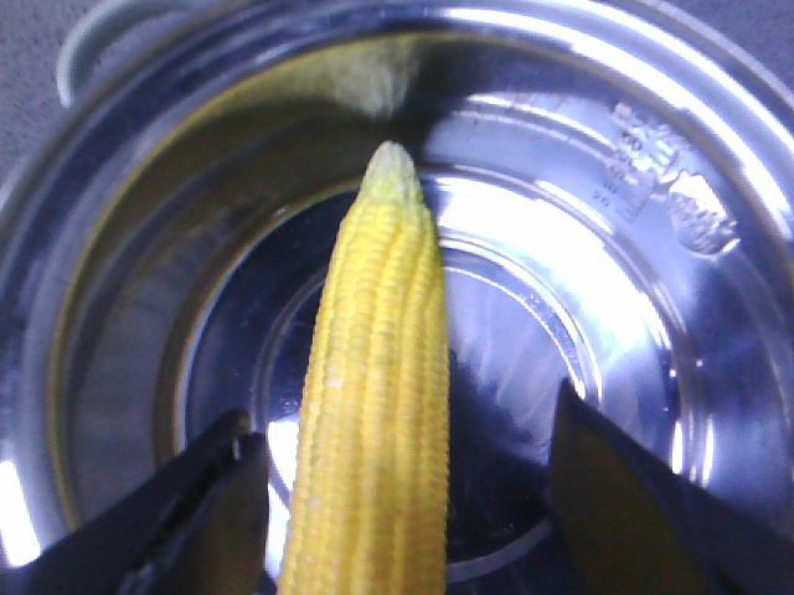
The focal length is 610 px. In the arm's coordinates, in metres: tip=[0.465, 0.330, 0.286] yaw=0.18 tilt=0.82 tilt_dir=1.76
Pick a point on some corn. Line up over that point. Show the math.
Corn: at (371, 422)
Spot straight below the gripper: (411, 483)
Offset right in the image ≈ -0.009 m
Offset up in the image ≈ 0.015 m
Image right, in the arm's axes = (cos(yaw), sin(yaw)) = (cos(0.18), sin(0.18)) = (0.984, 0.179)
Image up, in the arm's axes = (-sin(yaw), cos(yaw)) = (-0.179, 0.984)
Move = offset right × image right + offset up × image up = -0.009 × (0.984, 0.179) + 0.015 × (-0.179, 0.984) = (-0.012, 0.013) m
Target = tip + move = (0.465, 0.330) + (-0.012, 0.013) = (0.453, 0.343) m
Distance to move = √((-0.012)² + 0.013²) = 0.018 m
Lined up already (within 0.02 m)? 0.018 < 0.02, so yes
